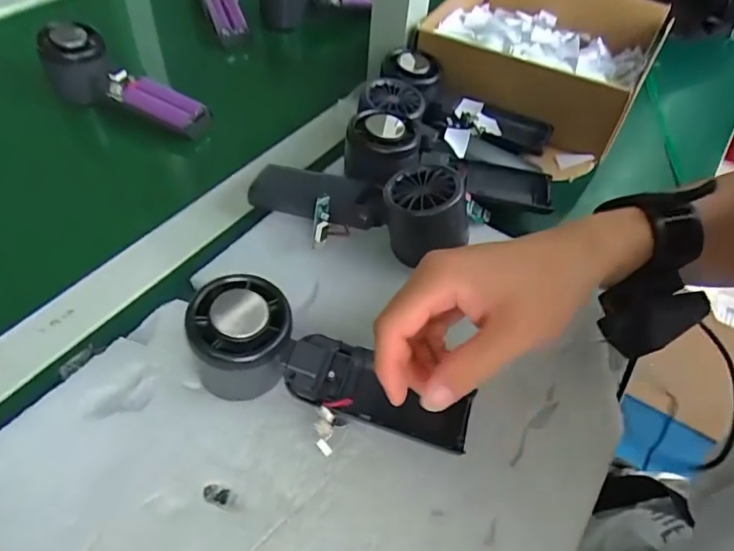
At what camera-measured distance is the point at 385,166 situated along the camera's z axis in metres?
0.381

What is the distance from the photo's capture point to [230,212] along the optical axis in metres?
0.427

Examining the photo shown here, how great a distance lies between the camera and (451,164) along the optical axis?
424 mm

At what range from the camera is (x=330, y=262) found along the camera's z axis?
37.3 cm

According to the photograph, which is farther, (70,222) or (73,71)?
(70,222)

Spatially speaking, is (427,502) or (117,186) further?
(117,186)

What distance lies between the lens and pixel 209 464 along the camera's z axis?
0.280 metres

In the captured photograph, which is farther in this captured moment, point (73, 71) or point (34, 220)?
point (34, 220)

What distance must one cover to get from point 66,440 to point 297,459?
0.124m

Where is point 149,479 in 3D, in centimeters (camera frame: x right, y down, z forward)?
(-11.4, 10.7, 27.3)

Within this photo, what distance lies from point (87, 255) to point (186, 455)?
0.356m

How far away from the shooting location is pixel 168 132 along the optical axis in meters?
0.473

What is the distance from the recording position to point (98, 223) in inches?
21.09

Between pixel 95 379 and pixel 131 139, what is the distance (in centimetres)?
27.1

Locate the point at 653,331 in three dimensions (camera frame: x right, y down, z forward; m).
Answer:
(0.166, 0.032, 0.302)

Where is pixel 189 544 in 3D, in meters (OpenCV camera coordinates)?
(-0.087, 0.132, 0.255)

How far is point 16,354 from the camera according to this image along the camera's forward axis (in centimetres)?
32.5

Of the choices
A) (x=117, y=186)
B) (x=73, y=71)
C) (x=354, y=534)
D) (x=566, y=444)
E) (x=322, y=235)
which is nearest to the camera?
(x=354, y=534)

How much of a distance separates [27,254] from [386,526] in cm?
48.6

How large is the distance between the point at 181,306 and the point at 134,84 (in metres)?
0.252

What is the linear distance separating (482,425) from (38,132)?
47.7 cm

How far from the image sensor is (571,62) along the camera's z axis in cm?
51.8

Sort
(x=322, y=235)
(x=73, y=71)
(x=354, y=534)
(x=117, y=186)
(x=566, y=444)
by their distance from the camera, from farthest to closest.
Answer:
(x=117, y=186) > (x=73, y=71) > (x=322, y=235) > (x=566, y=444) > (x=354, y=534)
